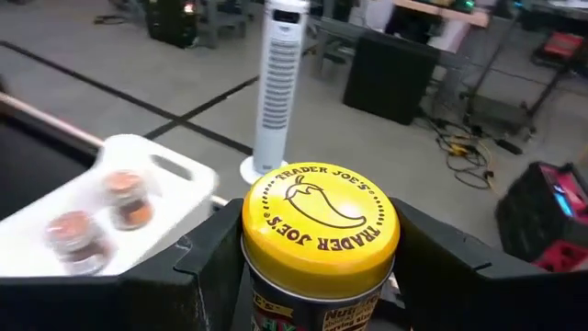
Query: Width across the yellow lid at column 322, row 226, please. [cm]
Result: roughly 4.3 centimetres
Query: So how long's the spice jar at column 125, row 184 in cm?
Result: roughly 6.4 centimetres
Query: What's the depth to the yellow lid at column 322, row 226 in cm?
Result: roughly 8.1 centimetres
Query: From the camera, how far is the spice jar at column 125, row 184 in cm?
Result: roughly 31.0 centimetres
